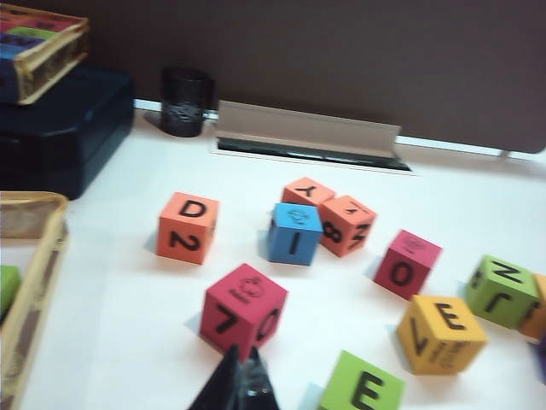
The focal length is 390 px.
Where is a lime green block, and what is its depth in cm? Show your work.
Pixel: (501, 289)
Edges: (491, 320), (514, 264)
Apparent size = sqrt((514 - 491)^2 + (320 - 264)^2) = 61 px
True size ≈ 6.8 cm
Distance = focal length * true size / apparent size = 390 * 6.8 / 61 = 43.5 cm
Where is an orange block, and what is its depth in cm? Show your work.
Pixel: (188, 217)
Edges: (179, 258), (193, 196)
Apparent size = sqrt((193 - 179)^2 + (258 - 196)^2) = 64 px
True size ≈ 6.8 cm
Distance = focal length * true size / apparent size = 390 * 6.8 / 64 = 41.4 cm
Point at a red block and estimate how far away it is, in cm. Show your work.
Pixel: (245, 301)
Edges: (216, 345), (264, 276)
Apparent size = sqrt((264 - 216)^2 + (345 - 276)^2) = 84 px
True size ≈ 7.0 cm
Distance = focal length * true size / apparent size = 390 * 7.0 / 84 = 32.5 cm
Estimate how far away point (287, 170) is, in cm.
64.3
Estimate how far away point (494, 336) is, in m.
0.410
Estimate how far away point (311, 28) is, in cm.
68.0
